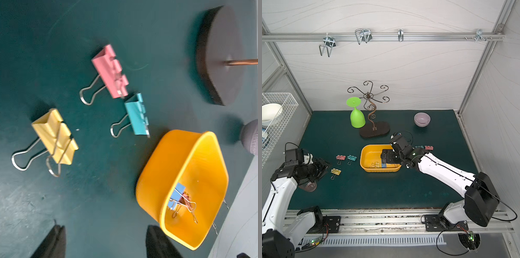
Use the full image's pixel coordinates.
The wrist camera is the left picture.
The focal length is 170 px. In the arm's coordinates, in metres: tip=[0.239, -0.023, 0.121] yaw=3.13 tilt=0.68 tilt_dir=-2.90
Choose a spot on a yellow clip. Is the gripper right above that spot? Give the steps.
Yellow clip: pixel (55, 136)
Where the gripper would land: (40, 161)
Offset right in the image ≈ 0.014 m
Offset up in the image ≈ 0.026 m
Image right, in the arm's axes = (cos(yaw), sin(yaw)) = (cos(3.13), sin(3.13)) = (-1.000, 0.012)
Image up, in the arm's axes = (-sin(yaw), cos(yaw)) = (-0.012, -1.000)
Move = offset right · image right + offset up · image up = 0.014 · (-1.000, 0.012) + 0.026 · (-0.012, -1.000) = (-0.014, -0.026) m
Goal = tip + move = (0.239, -0.023) + (-0.014, -0.026) = (0.225, -0.049) m
Length of the move = √((-0.014)² + (-0.026)²) = 0.030 m
Lined up (within 0.02 m)? 0.030 ≥ 0.02, so no
